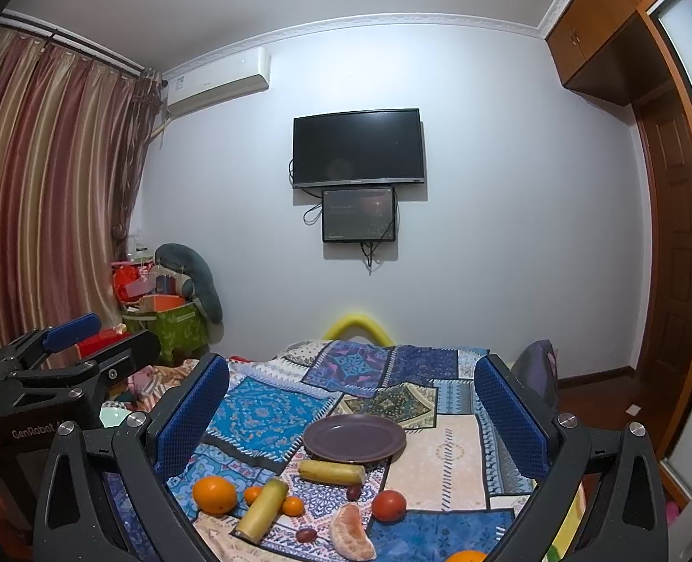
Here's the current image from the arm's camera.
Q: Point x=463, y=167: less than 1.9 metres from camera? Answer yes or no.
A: yes
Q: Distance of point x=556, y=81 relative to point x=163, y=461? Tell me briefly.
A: Somewhere around 2.32 metres.
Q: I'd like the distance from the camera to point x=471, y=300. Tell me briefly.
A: Maybe 1.53 metres.
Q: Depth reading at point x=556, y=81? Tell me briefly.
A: Approximately 1.22 metres.
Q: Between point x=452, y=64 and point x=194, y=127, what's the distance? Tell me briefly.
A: approx 1.80 metres
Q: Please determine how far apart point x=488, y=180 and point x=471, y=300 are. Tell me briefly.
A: 0.68 metres or so.
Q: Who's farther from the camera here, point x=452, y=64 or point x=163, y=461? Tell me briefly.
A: Probably point x=452, y=64.
